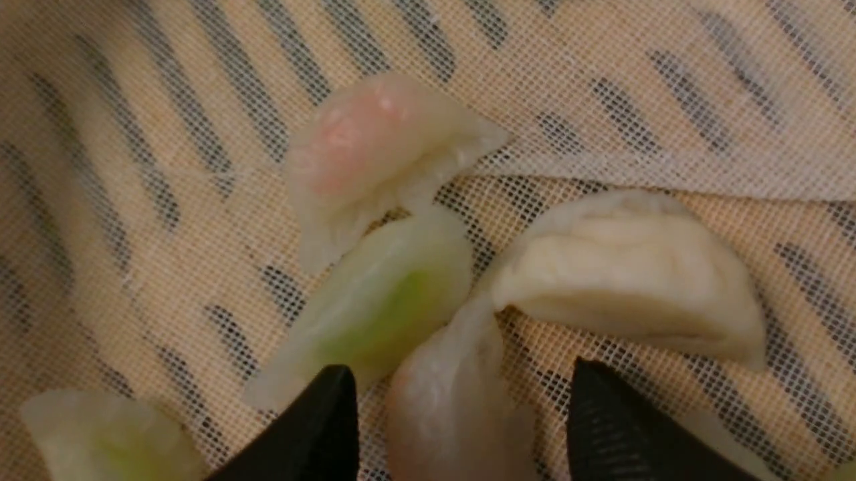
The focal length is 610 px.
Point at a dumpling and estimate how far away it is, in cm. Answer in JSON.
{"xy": [393, 291], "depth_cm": 11.7}
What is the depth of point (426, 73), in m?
0.133
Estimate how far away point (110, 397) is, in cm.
13.0
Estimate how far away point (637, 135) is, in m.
0.126
